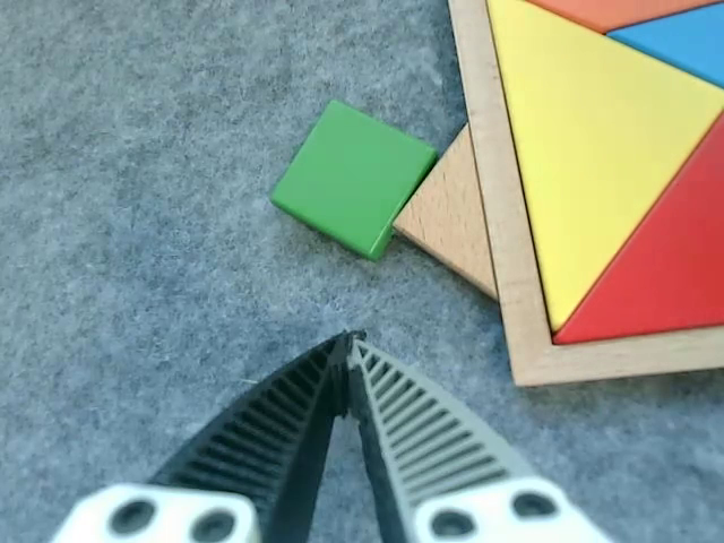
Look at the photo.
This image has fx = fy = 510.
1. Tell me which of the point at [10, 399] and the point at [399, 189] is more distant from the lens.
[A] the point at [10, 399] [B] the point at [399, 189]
A
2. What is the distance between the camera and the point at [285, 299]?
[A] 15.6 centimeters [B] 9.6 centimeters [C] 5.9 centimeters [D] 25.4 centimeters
A
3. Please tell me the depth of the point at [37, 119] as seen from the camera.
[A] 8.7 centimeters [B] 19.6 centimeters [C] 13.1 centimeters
B
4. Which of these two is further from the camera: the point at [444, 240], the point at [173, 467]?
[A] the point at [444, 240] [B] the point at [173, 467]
A
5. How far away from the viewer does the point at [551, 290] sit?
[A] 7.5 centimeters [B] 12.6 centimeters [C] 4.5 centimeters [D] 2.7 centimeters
B
